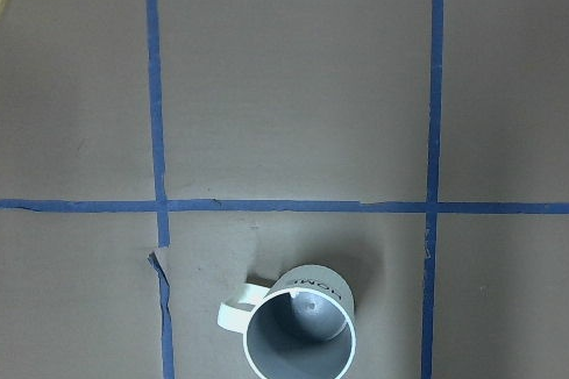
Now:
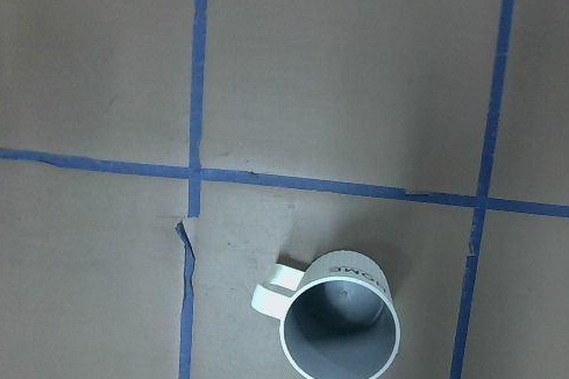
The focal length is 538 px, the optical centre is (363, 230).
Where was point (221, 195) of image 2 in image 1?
[188, 224]
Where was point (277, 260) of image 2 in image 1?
[246, 280]
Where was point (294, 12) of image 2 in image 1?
[239, 48]
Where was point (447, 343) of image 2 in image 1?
[415, 344]
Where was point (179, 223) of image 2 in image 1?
[151, 254]
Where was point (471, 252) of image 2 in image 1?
[428, 255]
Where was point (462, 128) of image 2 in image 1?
[406, 140]
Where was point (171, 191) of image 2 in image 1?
[141, 224]
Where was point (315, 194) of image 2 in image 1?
[276, 214]
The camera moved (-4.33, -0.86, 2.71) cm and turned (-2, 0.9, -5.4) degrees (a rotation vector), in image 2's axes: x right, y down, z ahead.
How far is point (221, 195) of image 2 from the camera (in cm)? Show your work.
In image 1: (188, 224)
Lens distortion: small
Corrected for the turn = (188, 224) rotated by (2, -0.9, 5.4) degrees = (181, 188)
Parallax in x = 181 − 221 = -40 px
Pixels from centre = 181 − 363 = -182 px
Depth = (focal length × move right − pixels from centre × move ahead) ÷ parallax = (538 × (-4.33) − (-182) × 2.71) ÷ (-40) = (-2329.54 − (-493.22)) ÷ (-40) = -1836.32 ÷ (-40) = 45.9 cm
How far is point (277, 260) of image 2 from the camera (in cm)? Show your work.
In image 1: (246, 280)
Lens distortion: small
Corrected for the turn = (246, 280) rotated by (2, -0.9, 5.4) degrees = (234, 250)
Parallax in x = 234 − 277 = -43 px
Pixels from centre = 234 − 363 = -129 px
Depth = (focal length × move right − pixels from centre × move ahead) ÷ parallax = (538 × (-4.33) − (-129) × 2.71) ÷ (-43) = (-2329.54 − (-349.59)) ÷ (-43) = -1979.95 ÷ (-43) = 46.0 cm
